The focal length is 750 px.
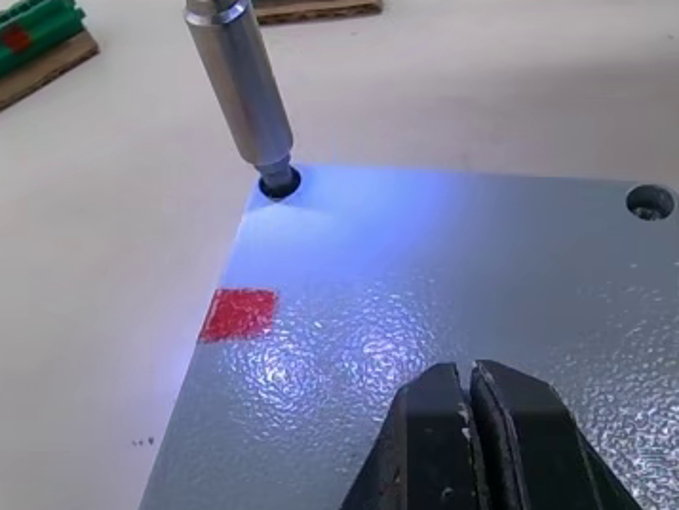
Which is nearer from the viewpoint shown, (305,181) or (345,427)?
(345,427)

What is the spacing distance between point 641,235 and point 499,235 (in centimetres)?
2.3

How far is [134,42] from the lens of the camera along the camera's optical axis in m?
0.26

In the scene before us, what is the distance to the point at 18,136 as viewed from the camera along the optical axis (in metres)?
0.23

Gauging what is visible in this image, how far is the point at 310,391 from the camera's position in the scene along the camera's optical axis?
0.358 feet

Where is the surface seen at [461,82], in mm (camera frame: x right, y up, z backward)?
(36, 51, -224)

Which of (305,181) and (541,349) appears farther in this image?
(305,181)

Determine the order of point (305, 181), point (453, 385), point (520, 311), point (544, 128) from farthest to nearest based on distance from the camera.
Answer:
point (544, 128), point (305, 181), point (520, 311), point (453, 385)

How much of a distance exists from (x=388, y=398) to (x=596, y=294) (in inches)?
1.43

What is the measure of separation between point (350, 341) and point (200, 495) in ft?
0.10

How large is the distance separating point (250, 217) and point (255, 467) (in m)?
0.05

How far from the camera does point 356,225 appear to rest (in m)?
0.13

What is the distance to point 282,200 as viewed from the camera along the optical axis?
135 millimetres

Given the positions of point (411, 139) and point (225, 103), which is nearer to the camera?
point (225, 103)

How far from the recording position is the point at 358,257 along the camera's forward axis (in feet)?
0.41

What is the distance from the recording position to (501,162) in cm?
20.2

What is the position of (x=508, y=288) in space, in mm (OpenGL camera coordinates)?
(27, -5, -116)

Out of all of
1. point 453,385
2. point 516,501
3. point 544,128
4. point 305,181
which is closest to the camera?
point 516,501

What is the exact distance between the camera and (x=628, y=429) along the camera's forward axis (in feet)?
0.31

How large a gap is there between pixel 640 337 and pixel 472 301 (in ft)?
0.08

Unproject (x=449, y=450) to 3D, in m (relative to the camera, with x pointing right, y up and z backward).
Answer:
(0.011, -0.020, -0.073)

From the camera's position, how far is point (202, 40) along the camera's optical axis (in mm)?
110

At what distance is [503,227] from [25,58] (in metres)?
0.18
